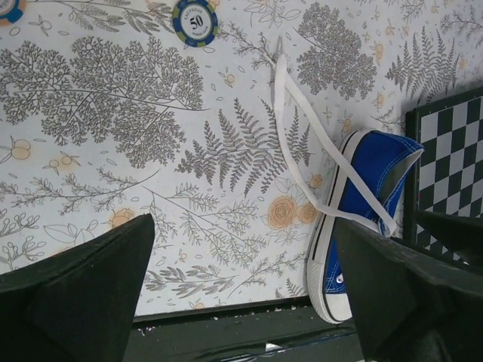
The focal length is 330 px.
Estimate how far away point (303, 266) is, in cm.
41.7
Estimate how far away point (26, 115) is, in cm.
23.3
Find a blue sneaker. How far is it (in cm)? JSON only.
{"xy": [384, 154], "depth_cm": 35.9}
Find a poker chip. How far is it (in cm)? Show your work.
Position in the image: (195, 22)
Opposite edges: (173, 23), (217, 23)
Size in the image = 217 - 173 = 44 px
Real size ≈ 3.9 cm
Distance = focal length × real size / size in the image = 330 × 3.9 / 44 = 29.2 cm
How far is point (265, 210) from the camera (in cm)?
36.2
